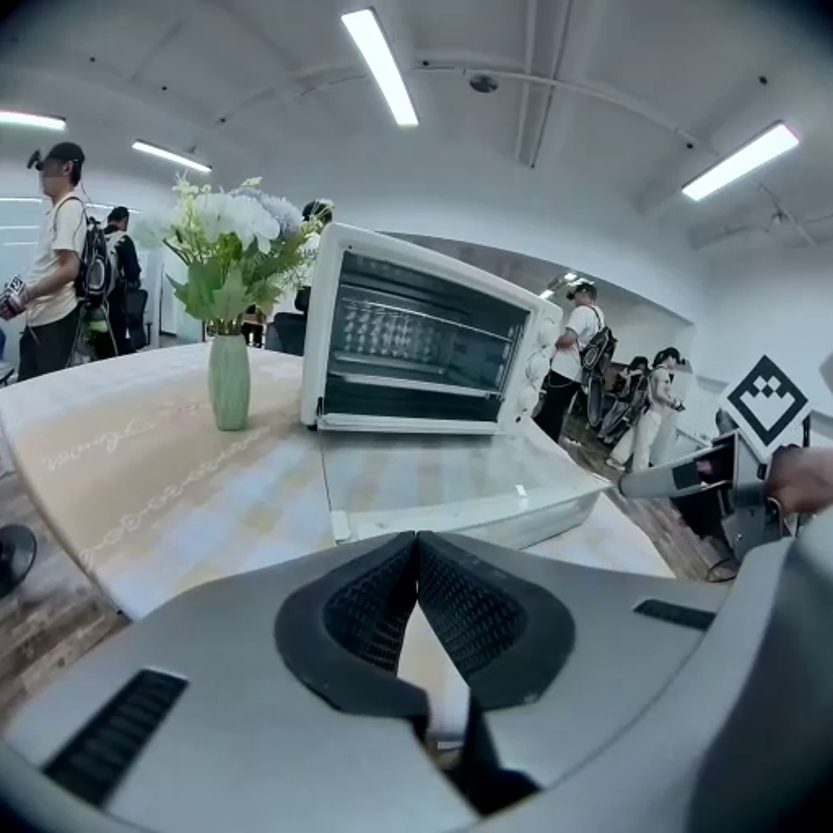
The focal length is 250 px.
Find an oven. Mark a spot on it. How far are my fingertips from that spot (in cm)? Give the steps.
Where the fingertips would meet: pixel (431, 528), depth ≈ 11.0 cm
Oven: pixel (422, 332), depth ≈ 34.8 cm
Forward = object depth - fingertip depth = 34.8 - 11.0 = 23.8 cm
Right of the fingertips ≈ 0.4 cm
Down from the fingertips ≈ -17.5 cm
Total distance = √(forward² + right² + down²) = √(23.8² + 0.4² + (-17.5)²) = 29.5 cm
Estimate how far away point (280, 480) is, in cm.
24.3
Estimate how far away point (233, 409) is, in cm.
28.6
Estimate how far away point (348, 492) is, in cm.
25.5
